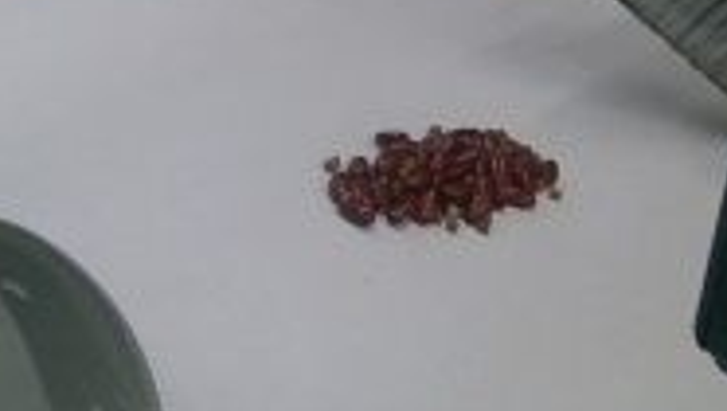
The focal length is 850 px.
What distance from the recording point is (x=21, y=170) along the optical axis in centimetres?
29.1

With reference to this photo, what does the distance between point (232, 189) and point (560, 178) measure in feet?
0.487

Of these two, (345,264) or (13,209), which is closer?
(13,209)

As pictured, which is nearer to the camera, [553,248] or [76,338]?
[76,338]

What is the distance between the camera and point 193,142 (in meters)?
0.334

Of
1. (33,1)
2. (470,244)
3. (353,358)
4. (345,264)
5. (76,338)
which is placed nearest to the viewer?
(76,338)

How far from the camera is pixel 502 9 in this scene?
21.10 inches

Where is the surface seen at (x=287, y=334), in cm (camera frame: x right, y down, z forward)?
(-2.4, 4.0, 26.5)

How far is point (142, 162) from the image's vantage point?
314 millimetres

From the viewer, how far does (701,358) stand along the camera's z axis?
1.021 feet

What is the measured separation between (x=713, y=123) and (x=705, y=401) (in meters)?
0.215

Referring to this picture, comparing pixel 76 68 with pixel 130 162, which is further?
pixel 76 68

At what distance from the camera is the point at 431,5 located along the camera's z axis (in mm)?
514

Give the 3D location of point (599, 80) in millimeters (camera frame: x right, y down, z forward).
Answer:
(122, -67, 481)

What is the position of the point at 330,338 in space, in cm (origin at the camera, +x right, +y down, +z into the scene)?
(-1.1, 4.1, 26.9)

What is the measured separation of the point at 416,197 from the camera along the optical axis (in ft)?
1.117

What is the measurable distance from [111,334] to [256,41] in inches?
9.56

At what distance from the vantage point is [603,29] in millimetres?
545

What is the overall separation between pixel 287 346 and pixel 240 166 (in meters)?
0.093

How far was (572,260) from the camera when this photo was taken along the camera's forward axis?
1.112 ft

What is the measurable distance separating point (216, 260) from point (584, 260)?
142 millimetres

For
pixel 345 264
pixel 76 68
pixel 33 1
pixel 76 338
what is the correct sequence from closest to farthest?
pixel 76 338 < pixel 345 264 < pixel 76 68 < pixel 33 1

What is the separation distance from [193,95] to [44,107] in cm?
6.7
